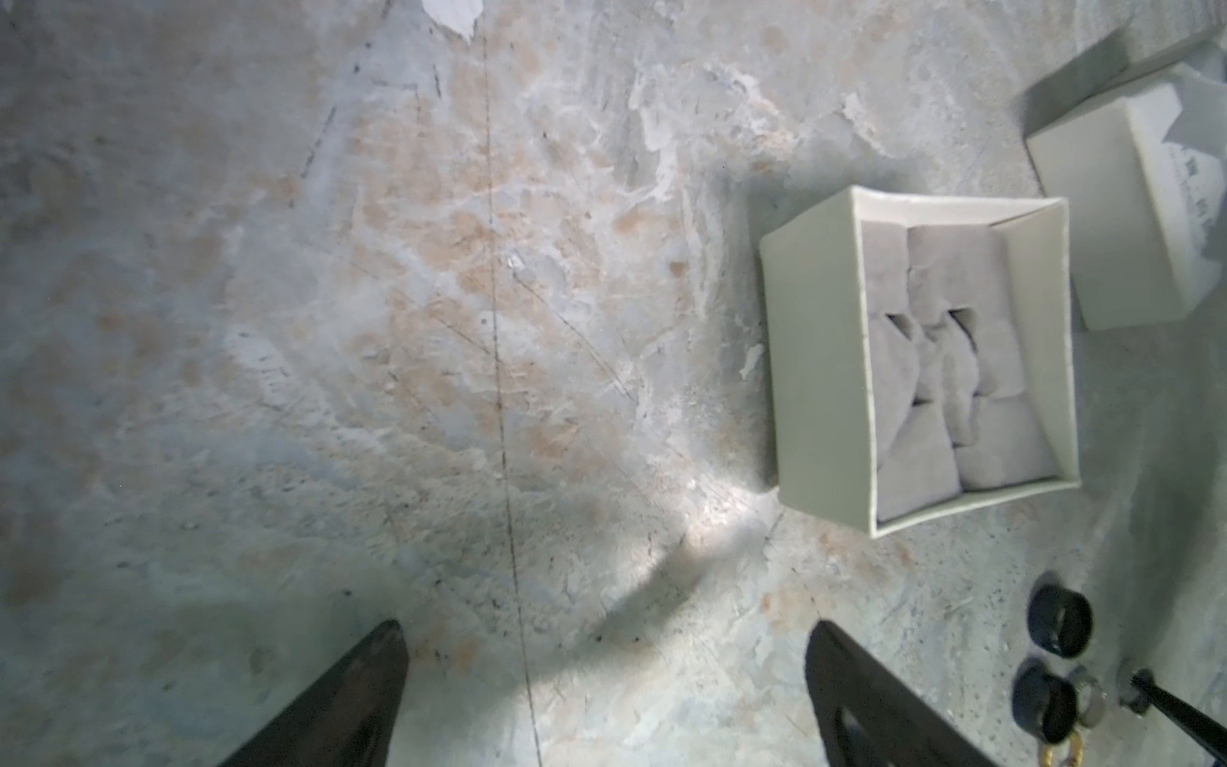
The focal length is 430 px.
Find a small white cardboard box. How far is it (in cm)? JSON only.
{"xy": [811, 254], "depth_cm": 10.2}
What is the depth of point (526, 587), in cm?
10.5
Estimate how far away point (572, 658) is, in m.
0.108
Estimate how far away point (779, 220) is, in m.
0.124
